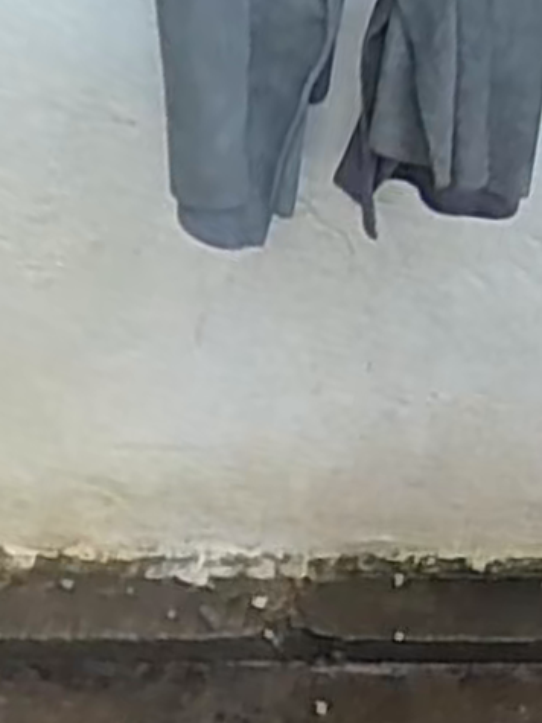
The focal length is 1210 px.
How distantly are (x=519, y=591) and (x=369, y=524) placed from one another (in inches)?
8.44

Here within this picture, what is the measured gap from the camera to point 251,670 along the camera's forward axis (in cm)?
148.8

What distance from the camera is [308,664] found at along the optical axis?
58.35 inches

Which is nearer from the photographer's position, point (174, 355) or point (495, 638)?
point (174, 355)

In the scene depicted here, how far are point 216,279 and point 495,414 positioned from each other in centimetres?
35.6

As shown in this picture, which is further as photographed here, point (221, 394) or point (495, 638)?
point (495, 638)

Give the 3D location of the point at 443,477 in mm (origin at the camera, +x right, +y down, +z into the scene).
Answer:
(203, 136, 1400)

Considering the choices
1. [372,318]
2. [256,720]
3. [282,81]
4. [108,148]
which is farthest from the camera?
[256,720]

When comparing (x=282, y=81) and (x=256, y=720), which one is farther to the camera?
(x=256, y=720)

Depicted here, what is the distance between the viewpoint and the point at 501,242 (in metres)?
1.129

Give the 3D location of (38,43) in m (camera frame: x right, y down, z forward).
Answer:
(-0.174, -0.240, 0.974)

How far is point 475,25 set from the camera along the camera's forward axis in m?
0.791

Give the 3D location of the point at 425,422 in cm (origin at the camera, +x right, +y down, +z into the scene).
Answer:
(17.1, 6.8, 132.9)

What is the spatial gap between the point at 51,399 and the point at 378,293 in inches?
14.74

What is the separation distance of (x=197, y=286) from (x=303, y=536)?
43.6 cm

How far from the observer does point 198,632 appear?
147.0 centimetres

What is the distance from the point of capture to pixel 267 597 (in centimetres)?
147.9

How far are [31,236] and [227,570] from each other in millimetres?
550

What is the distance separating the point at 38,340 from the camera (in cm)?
123.7

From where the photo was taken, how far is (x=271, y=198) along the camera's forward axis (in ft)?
2.934

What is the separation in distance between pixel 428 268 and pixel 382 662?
0.563 meters

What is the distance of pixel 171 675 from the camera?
1490mm

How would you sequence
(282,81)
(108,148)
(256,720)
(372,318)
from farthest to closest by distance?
(256,720) > (372,318) > (108,148) > (282,81)
